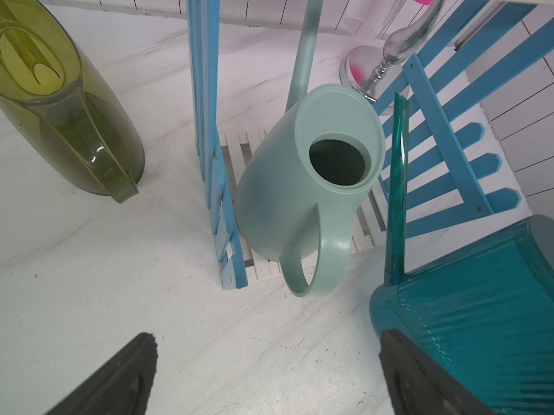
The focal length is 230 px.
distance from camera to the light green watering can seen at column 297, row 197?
185mm

